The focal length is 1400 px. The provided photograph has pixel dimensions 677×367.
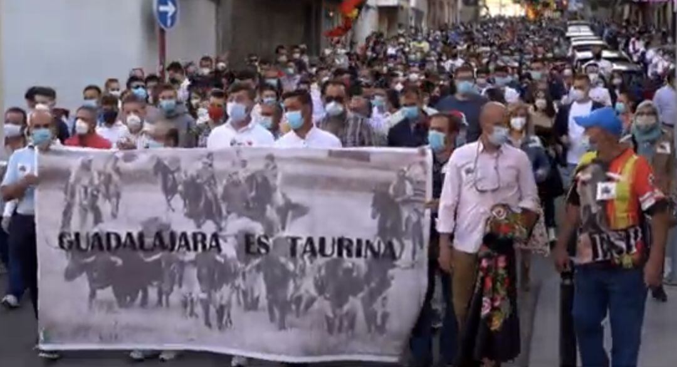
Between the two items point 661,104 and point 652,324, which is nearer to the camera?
point 652,324

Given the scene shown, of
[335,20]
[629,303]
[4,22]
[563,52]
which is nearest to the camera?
[629,303]

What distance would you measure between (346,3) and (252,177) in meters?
35.2

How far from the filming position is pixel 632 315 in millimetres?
7527

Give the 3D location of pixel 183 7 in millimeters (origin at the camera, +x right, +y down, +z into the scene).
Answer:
(-3256, -3704, 29391)

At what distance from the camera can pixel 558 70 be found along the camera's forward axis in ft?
83.6

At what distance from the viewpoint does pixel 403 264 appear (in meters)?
8.62

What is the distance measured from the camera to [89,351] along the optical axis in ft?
31.3

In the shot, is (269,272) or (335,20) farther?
(335,20)

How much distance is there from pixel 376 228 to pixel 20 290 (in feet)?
13.0

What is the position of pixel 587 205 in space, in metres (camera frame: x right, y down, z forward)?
(1.34, 0.12, 7.55)

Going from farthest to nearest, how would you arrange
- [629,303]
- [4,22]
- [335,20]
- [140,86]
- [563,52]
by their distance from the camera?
1. [335,20]
2. [563,52]
3. [4,22]
4. [140,86]
5. [629,303]

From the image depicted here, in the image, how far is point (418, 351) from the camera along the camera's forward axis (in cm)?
891

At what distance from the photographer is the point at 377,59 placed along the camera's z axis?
3422cm

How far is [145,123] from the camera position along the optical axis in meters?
11.9

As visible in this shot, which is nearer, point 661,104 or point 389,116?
point 389,116

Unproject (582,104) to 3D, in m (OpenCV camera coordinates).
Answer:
(2.65, -0.86, 15.18)

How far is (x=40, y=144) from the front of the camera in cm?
945

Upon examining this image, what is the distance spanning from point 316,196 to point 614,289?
6.68 feet

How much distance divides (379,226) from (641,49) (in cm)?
3538

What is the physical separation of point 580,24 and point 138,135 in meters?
70.1

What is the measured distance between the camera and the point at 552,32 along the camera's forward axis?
7838 centimetres

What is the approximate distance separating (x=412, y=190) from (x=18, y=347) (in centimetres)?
337
